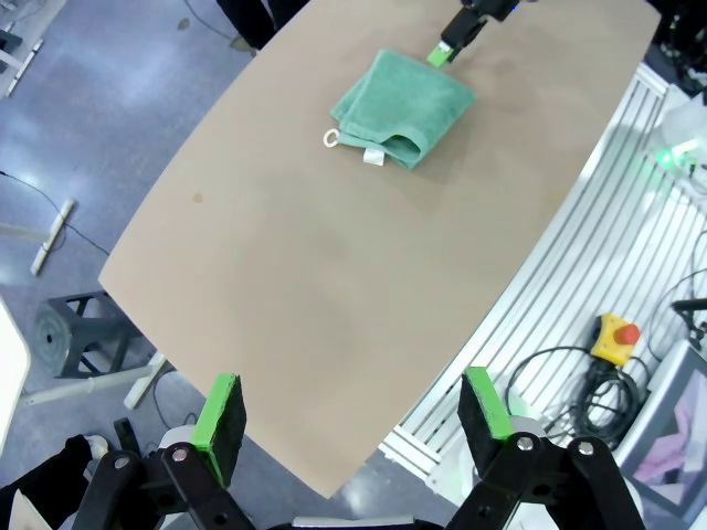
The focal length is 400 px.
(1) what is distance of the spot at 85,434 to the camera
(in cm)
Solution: 164.7
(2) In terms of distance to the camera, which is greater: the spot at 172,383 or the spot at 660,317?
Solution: spot at 172,383
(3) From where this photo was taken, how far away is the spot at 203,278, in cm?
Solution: 64.9
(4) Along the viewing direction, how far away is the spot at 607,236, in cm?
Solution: 68.3
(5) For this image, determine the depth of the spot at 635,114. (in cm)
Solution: 68.5
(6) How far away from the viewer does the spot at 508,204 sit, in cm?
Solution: 58.4
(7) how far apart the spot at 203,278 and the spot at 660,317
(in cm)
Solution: 89.1
